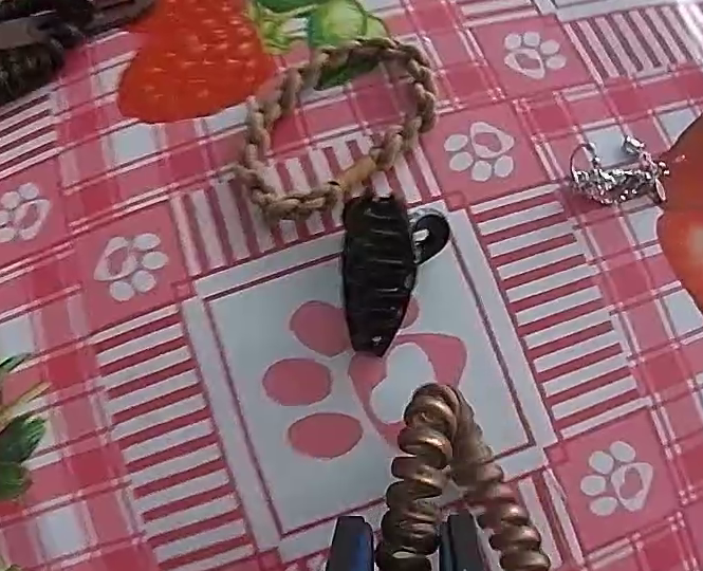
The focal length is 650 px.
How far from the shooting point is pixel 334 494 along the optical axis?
147mm

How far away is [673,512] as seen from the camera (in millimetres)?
143

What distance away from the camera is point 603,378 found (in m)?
0.154

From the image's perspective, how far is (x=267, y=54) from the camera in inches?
7.24

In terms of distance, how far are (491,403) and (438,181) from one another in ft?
0.196

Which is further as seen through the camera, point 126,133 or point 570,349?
point 126,133

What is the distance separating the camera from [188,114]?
0.178 m

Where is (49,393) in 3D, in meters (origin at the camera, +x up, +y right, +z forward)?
(-0.026, -0.079, 0.155)

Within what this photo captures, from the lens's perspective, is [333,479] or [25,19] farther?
[25,19]

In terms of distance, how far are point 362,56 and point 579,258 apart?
8.3 centimetres

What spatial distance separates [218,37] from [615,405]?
0.505 feet

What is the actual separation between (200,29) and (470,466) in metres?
0.149

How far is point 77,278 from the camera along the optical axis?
0.539 ft

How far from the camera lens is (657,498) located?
145mm

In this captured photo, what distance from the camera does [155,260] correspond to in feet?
0.541

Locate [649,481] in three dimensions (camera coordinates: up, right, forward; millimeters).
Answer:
(-48, 75, 146)

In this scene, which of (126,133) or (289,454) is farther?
(126,133)

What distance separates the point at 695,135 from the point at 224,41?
14.4cm

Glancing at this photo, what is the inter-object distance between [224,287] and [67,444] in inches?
2.25

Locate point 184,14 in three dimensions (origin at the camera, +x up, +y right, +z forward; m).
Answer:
(0.087, -0.053, 0.190)

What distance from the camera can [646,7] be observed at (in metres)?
0.189
